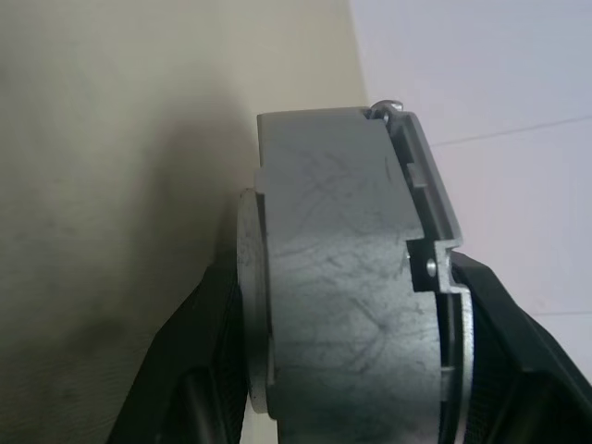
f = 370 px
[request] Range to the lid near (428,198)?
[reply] approx. 7.0 cm
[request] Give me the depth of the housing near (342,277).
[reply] approx. 6.2 cm
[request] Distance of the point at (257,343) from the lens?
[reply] approx. 7.0 cm
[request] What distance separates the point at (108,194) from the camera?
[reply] approx. 8.8 cm
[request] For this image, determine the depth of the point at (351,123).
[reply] approx. 8.2 cm
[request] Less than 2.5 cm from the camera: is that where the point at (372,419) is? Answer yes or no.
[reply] no
